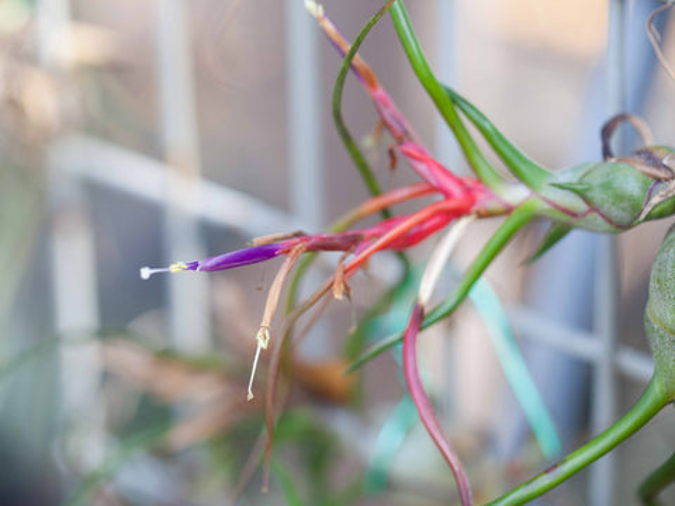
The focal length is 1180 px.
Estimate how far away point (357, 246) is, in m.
0.31
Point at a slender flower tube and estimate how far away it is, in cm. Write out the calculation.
Pixel: (221, 260)
Endpoints: (141, 274), (286, 246)
Size in the image = √((286 − 141)² + (274 − 246)²) = 148 px
Actual size ≈ 3.6 cm
Depth = focal length × actual size ÷ size in the image = 1180 × 3.6 ÷ 148 = 28.7 cm
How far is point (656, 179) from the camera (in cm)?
28.5
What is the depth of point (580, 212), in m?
0.30
